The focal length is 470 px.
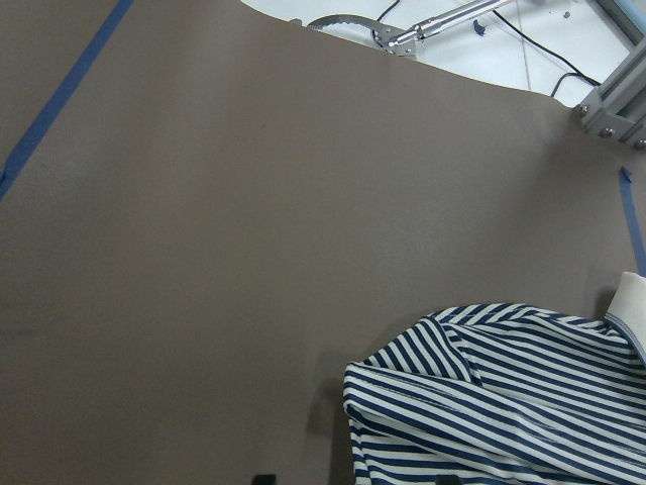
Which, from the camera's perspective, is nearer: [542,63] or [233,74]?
[233,74]

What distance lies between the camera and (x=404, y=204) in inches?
11.96

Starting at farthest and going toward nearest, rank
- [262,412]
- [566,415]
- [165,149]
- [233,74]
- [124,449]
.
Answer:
[233,74] > [165,149] > [566,415] > [262,412] > [124,449]

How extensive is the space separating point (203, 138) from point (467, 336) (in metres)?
0.196

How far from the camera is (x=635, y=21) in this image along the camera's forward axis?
713 mm

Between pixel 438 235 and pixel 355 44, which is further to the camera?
pixel 355 44

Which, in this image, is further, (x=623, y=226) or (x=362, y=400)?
(x=623, y=226)

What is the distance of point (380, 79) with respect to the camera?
36.1cm

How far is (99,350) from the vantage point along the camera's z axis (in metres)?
0.217

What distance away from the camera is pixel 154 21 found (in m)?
0.335

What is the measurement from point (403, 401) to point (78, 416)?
0.476ft

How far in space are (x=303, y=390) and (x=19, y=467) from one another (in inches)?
4.77

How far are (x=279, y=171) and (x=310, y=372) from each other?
0.126 m

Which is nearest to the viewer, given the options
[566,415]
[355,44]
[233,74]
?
[566,415]

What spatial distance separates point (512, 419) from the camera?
23.2 centimetres

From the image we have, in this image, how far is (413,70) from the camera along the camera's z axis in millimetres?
376

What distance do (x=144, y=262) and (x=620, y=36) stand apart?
0.798m

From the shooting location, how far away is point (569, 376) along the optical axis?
269 mm

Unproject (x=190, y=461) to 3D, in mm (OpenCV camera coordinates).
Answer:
(-58, 93, 203)

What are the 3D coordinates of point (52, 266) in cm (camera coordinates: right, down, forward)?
(-13.3, 1.0, 23.1)

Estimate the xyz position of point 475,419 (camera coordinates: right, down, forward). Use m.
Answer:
(0.074, 0.085, 0.229)

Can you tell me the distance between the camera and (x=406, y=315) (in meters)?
0.264

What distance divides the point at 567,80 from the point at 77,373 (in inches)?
25.83
